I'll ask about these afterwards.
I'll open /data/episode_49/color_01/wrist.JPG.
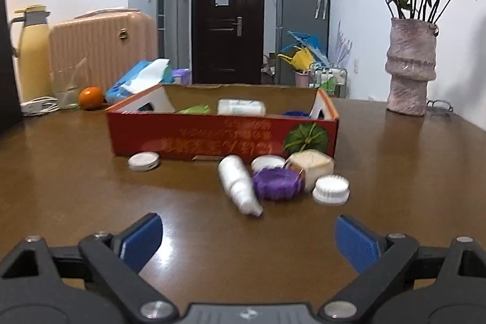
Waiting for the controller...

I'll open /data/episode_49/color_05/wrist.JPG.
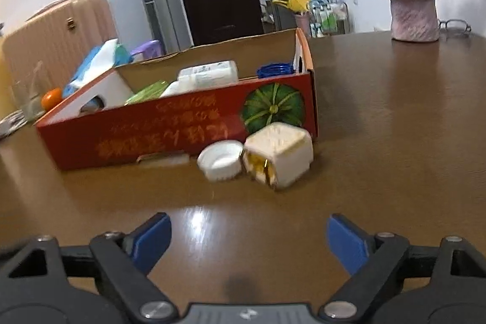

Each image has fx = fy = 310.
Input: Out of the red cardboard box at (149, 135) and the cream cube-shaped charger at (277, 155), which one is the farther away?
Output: the red cardboard box
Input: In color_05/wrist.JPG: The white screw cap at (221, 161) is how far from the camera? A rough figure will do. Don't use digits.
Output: two hundred sixty-nine millimetres
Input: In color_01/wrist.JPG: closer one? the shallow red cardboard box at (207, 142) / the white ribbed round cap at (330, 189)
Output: the white ribbed round cap
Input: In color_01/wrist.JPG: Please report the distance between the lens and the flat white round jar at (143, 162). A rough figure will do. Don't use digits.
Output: four hundred nine millimetres
